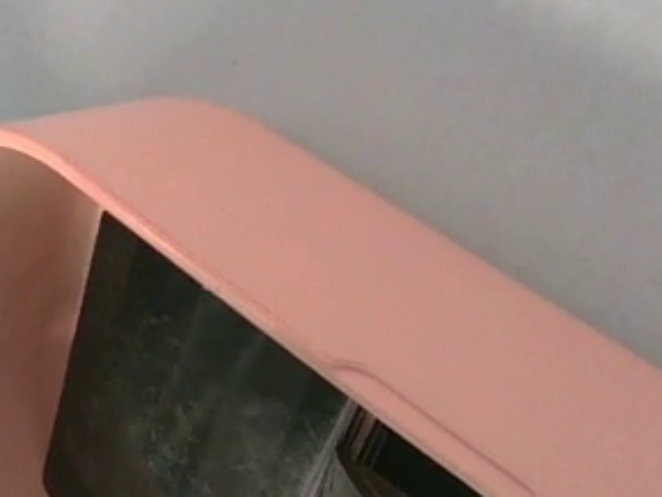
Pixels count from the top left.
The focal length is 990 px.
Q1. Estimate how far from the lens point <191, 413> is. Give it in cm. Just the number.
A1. 16

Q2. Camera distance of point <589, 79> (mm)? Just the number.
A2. 127

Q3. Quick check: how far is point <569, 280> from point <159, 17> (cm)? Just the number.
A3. 8

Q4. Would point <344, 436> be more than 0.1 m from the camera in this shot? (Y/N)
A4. Y

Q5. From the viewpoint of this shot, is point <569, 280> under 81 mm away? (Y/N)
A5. N

